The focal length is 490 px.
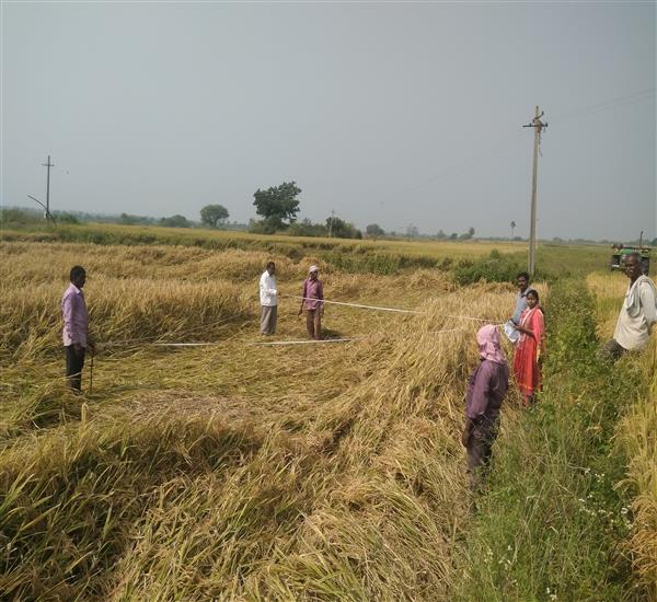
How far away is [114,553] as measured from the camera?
299cm

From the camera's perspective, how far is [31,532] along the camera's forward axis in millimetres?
2826

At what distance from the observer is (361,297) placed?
1592 cm

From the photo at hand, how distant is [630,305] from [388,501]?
3.65 m

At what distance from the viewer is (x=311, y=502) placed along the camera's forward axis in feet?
11.5

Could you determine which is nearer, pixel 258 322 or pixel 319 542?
pixel 319 542

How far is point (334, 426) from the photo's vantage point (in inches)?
184

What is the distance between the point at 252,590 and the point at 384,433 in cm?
205

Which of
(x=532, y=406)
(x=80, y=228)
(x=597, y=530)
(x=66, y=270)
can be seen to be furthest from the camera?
(x=80, y=228)

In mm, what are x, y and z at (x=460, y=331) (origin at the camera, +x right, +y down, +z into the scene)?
(1715, 391, 6434)

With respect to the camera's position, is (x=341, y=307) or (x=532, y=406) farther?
(x=341, y=307)

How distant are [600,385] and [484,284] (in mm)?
14280

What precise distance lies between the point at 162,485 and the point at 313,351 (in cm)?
460

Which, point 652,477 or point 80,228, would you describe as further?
point 80,228

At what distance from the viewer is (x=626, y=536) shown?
2.58m

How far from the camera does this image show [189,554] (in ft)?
9.75

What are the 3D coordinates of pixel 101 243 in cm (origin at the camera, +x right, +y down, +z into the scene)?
(-1404, -355, 3058)

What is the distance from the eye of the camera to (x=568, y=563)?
2.25 m

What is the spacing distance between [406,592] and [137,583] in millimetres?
1507

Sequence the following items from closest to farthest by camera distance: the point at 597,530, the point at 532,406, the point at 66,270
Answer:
the point at 597,530 < the point at 532,406 < the point at 66,270

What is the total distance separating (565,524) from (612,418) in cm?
173

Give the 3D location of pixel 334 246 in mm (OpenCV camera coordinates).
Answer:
(379, -3412, 31156)

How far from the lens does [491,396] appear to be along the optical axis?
140 inches
